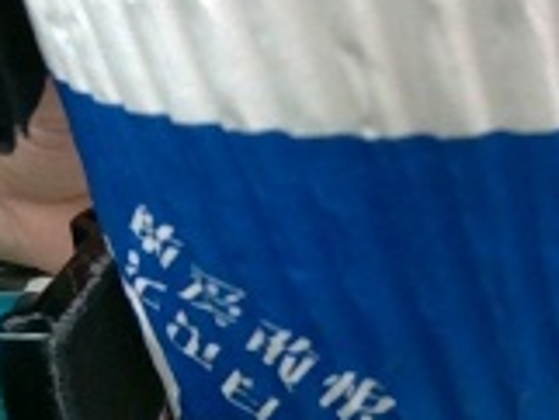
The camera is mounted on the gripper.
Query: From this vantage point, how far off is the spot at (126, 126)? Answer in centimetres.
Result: The depth is 7.4 cm.
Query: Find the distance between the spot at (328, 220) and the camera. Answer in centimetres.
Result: It's about 6.5 cm away.
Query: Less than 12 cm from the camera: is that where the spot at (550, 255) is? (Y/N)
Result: Y
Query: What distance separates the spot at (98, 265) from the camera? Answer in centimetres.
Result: The spot at (98, 265) sits about 9.0 cm away.
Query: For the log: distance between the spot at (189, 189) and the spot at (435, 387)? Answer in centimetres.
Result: Estimated: 3.0 cm.
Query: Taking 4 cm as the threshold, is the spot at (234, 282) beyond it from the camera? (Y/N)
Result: Y
